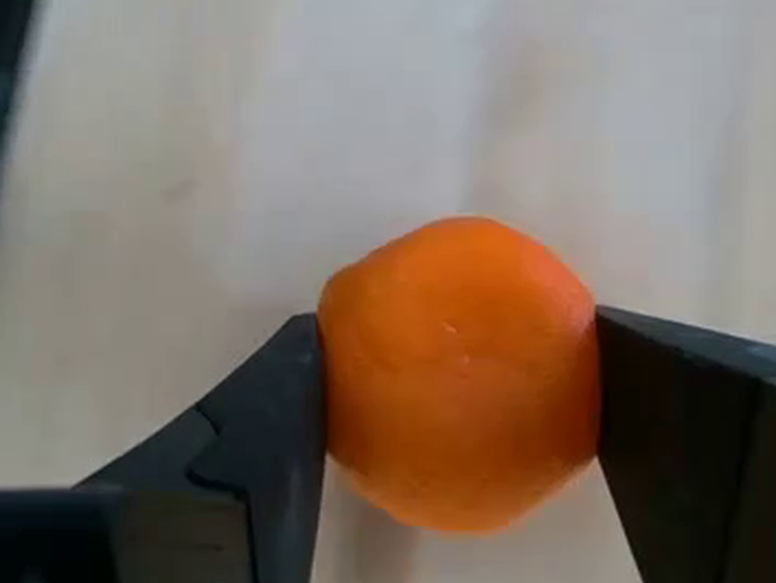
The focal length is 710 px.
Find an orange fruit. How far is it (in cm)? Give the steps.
Position in the image: (459, 316)
Opposite edges: (449, 220), (472, 531)
Apparent span = √((472 - 449)² + (531 - 220)²) = 312 px
Physical span ≈ 4.1 cm
Depth = focal length × physical span / apparent span = 710 × 4.1 / 312 = 9.3 cm
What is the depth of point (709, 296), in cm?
11.6
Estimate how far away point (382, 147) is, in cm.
13.0
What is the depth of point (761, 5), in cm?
12.2
